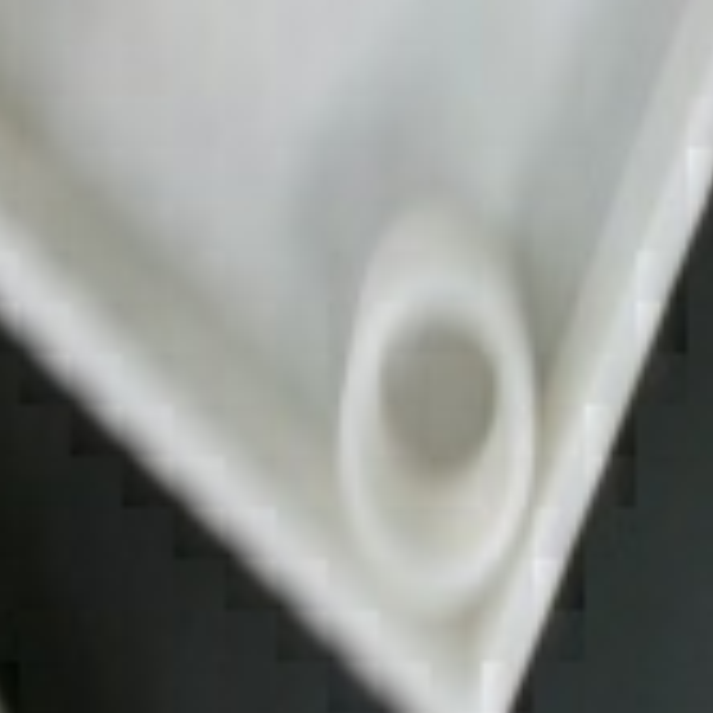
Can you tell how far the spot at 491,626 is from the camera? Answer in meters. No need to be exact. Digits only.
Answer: 0.17
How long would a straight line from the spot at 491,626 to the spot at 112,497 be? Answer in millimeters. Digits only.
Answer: 77
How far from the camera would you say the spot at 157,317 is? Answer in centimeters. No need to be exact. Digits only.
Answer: 18
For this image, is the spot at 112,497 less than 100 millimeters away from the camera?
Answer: No
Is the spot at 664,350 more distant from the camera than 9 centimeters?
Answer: Yes
